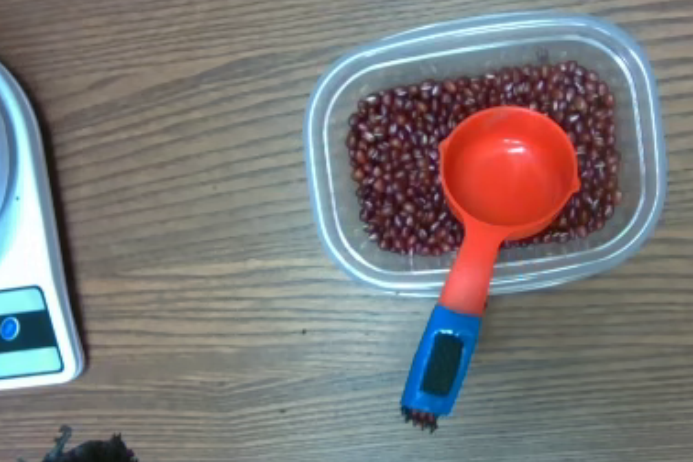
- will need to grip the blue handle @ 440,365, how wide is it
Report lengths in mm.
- Approximately 23 mm.
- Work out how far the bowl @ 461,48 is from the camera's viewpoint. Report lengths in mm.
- Approximately 268 mm.
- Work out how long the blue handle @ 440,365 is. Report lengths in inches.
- Approximately 1.7 in.
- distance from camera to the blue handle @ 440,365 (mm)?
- Approximately 256 mm.
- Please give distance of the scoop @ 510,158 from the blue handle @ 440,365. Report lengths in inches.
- Approximately 4.1 in.
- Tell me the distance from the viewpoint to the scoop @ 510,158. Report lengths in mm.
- Approximately 286 mm.
